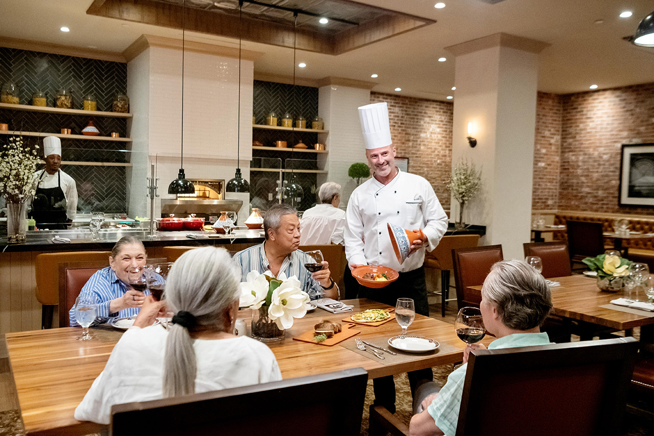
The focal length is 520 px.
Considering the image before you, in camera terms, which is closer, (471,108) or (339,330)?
(339,330)

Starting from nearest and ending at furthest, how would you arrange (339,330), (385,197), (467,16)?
1. (339,330)
2. (385,197)
3. (467,16)

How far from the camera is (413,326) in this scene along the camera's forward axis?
7.88 ft

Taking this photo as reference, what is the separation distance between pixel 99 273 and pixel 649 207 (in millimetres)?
9171

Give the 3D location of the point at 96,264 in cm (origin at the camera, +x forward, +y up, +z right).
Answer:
(262, -24, -117)

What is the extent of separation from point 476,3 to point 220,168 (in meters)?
4.18

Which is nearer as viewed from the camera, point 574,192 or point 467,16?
point 467,16

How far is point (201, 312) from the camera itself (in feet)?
4.16

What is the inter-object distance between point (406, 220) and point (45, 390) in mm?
2282

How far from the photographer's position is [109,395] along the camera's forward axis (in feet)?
4.14

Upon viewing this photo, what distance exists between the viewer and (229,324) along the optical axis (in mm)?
1356

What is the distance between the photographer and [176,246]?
4328 millimetres

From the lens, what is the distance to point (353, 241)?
11.0ft

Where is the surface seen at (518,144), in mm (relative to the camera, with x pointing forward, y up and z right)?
(6469, 916, 2404)

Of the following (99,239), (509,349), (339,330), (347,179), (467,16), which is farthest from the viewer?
(347,179)

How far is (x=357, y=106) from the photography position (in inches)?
371

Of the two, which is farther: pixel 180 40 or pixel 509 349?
pixel 180 40

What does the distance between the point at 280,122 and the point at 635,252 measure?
599 centimetres

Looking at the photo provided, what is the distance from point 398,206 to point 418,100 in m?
8.00

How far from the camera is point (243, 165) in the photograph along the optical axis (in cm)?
776

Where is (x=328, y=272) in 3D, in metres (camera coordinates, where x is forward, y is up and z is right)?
(2.50, -0.26, 0.01)

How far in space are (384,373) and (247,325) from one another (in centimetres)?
73

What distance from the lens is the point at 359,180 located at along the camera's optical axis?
921 centimetres
